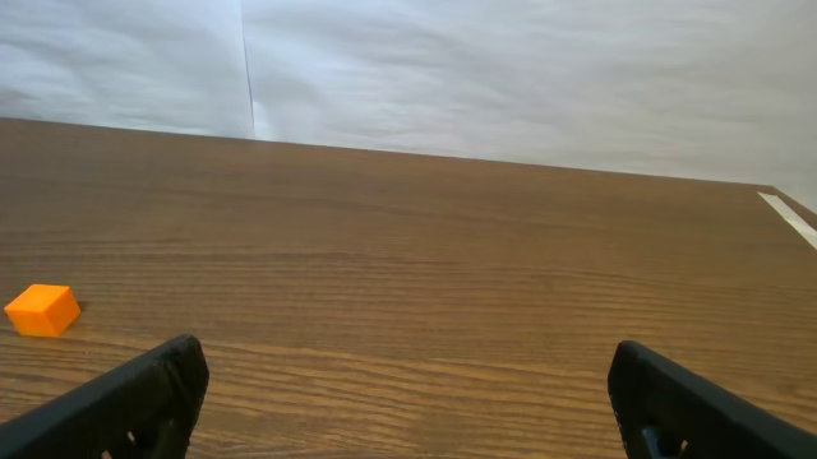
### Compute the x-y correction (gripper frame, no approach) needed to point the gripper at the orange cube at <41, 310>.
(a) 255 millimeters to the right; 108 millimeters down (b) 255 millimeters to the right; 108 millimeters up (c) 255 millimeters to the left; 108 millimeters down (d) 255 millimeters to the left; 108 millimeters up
c

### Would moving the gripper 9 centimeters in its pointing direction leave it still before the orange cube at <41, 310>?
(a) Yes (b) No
a

